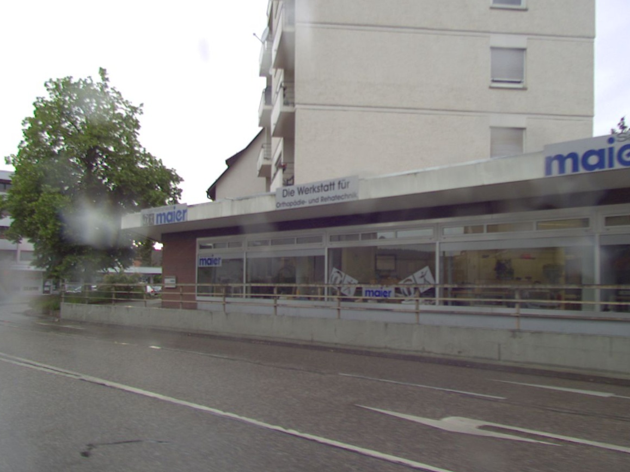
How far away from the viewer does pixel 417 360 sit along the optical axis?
11772 millimetres

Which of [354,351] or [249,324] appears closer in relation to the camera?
[354,351]

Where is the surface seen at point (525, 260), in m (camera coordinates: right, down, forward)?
(7.30, 0.83, 18.76)

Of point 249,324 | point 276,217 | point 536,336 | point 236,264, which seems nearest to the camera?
point 536,336

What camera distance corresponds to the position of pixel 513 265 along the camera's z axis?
18.7 metres

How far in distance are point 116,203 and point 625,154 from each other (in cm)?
2724

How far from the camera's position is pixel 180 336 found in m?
17.4

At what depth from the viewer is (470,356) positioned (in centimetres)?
1132

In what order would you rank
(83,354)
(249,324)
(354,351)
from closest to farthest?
(83,354)
(354,351)
(249,324)

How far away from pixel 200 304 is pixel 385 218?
22.5ft

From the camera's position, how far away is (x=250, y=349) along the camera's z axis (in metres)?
13.6

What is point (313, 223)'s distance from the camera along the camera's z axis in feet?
55.4

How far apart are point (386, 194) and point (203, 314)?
7.74 metres

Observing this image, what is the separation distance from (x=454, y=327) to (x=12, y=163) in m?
30.0

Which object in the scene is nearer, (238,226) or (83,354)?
(83,354)

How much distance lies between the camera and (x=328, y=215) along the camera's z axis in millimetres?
16117

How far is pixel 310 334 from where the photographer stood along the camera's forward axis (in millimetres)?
14371

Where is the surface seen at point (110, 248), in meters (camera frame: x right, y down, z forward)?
(-12.84, 0.77, 34.30)

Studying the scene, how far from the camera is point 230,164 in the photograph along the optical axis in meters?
35.3

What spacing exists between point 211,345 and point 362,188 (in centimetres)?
582

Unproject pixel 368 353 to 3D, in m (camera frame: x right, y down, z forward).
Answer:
(1.27, 2.67, 12.61)

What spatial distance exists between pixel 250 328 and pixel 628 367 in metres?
10.0

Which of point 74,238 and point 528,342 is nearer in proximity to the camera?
point 528,342
